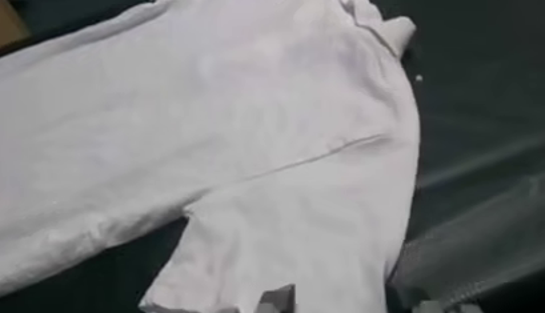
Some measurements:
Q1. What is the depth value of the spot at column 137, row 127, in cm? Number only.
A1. 41.9

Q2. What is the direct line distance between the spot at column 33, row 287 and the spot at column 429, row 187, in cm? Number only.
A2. 28.0

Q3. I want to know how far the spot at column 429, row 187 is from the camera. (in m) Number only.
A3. 0.269

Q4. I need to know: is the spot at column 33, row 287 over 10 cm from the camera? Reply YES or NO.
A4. YES

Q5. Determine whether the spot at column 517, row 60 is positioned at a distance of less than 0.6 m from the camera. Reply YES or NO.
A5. YES

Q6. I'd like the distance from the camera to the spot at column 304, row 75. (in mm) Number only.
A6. 396

